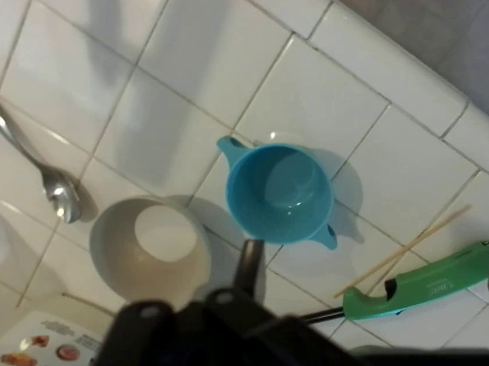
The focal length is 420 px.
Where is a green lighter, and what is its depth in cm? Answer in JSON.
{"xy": [437, 281], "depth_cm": 44.3}
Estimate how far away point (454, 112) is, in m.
0.400
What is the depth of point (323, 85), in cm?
40.4
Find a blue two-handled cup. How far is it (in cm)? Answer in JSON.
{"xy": [281, 195], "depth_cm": 44.2}
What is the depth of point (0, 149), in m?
0.459
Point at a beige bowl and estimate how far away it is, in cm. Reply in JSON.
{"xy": [150, 247], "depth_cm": 48.2}
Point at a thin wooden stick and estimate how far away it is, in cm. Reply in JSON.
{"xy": [407, 248], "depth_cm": 45.6}
